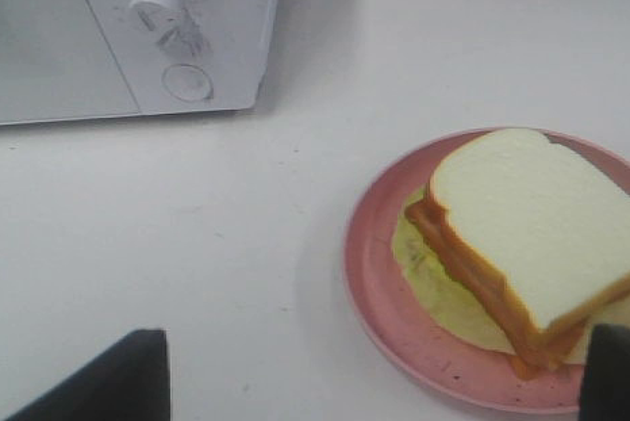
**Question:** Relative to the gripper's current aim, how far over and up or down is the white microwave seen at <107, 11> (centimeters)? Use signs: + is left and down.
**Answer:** 17.8, -2.6

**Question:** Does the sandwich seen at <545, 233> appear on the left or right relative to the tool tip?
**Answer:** right

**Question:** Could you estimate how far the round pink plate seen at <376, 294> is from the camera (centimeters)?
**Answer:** 42.9

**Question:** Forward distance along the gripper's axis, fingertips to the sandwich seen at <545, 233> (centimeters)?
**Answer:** 24.5

